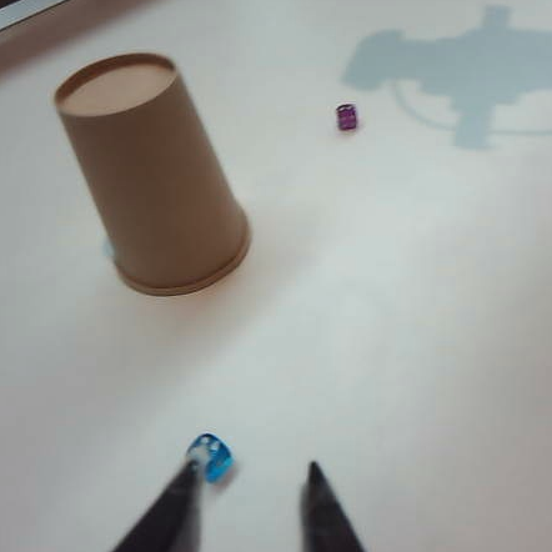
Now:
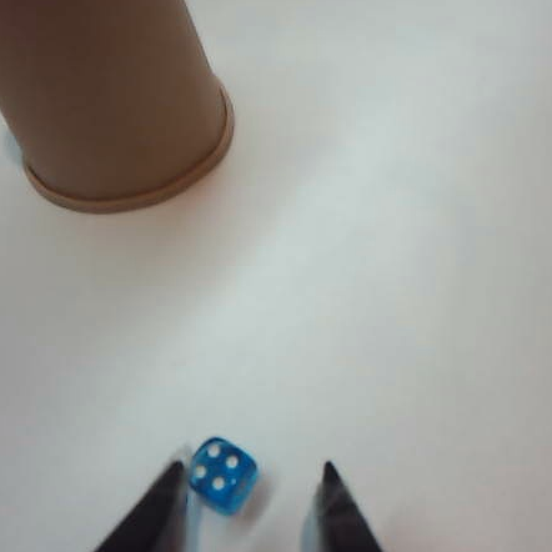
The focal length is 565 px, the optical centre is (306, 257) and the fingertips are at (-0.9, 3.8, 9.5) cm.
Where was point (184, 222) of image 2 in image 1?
[209, 305]
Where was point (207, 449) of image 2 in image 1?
[201, 439]
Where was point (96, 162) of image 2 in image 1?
[158, 264]
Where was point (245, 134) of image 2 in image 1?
[257, 248]
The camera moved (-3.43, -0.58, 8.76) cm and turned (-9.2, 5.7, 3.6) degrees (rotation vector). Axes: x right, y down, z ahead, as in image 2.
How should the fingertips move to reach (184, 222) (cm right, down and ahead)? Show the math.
Same point in image 1: (209, 305)
Lens distortion: small
Corrected for the turn = (209, 305) rotated by (9.2, -5.7, -3.6) degrees = (150, 222)
Parallax in x = 150 - 184 = -34 px
Pixels from centre = 150 - 306 = -156 px
Depth = (focal length * move right - pixels from centre * move ahead) / parallax = (565 * (-3.43) - (-156) * 8.76) / (-34) = (-1937.95 - (-1366.56)) / (-34) = -571.39 / (-34) = 16.8 cm
Right of the camera = (x - centre x) * depth / focal length = (184 - 306) * 16.8 / 565 = -3.6 cm
Down from the camera = (y - centre y) * depth / focal length = (222 - 257) * 16.8 / 565 = -1.0 cm
From the fingertips = (right, down, depth) - fingertips = (-3.6, -1.0, 16.8) - (-0.9, 3.8, 9.5) = (-2.7, -4.8, 7.3) cm
Would closing now pinch that exact spot? no
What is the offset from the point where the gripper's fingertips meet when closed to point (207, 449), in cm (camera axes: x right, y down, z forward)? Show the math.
Same point in image 1: (201, 439)
Lens distortion: small
Corrected for the turn = (201, 439) rotated by (9.2, -5.7, -3.6) degrees = (156, 354)
Parallax in y = 354 - 449 = -95 px
Pixels from centre = 354 - 257 = 97 px
Depth = (focal length * move down - pixels from centre * move ahead) / parallax = (565 * (-0.58) - 97 * 8.76) / (-95) = (-327.7 - 849.72) / (-95) = -1177.42 / (-95) = 12.4 cm
Right of the camera = (x - centre x) * depth / focal length = (207 - 306) * 12.4 / 565 = -2.2 cm
Down from the camera = (y - centre y) * depth / focal length = (449 - 257) * 12.4 / 565 = 4.2 cm
From the fingertips = (right, down, depth) - fingertips = (-2.2, 4.2, 12.4) - (-0.9, 3.8, 9.5) = (-1.3, 0.4, 2.9) cm
Would closing now pinch that exact spot? no
